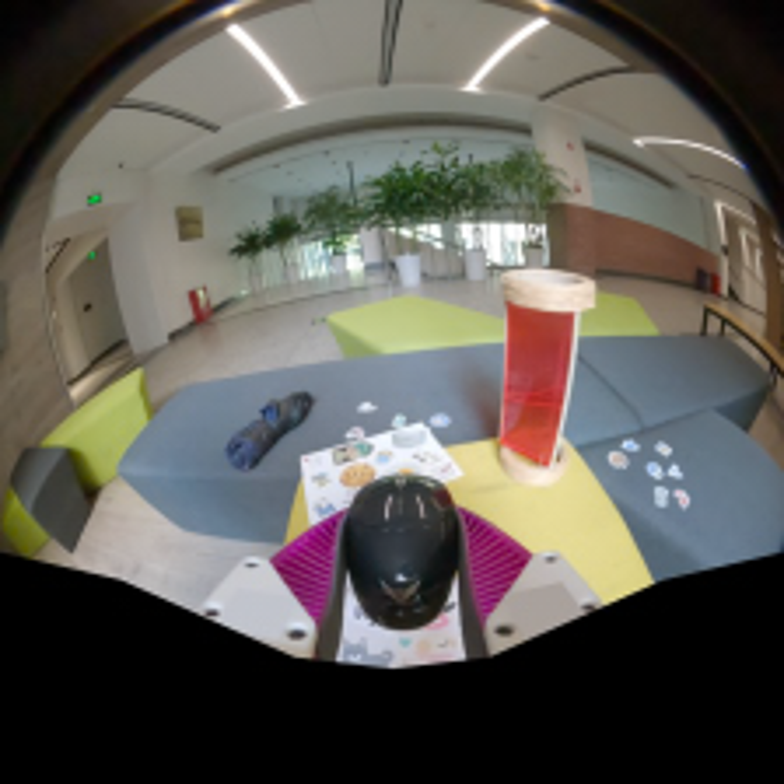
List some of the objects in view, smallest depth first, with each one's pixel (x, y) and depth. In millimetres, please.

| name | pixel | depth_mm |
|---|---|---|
| white sticker sheet | [365, 642] | 210 |
| small sticker | [617, 460] | 410 |
| white sticker sheet | [334, 477] | 425 |
| dark blue folded umbrella | [253, 442] | 531 |
| lime green ottoman | [397, 323] | 1146 |
| green potted plant | [400, 197] | 3238 |
| red fire extinguisher box | [201, 306] | 4392 |
| green potted plant | [330, 215] | 5399 |
| green potted plant | [250, 243] | 5415 |
| green potted plant | [281, 229] | 5426 |

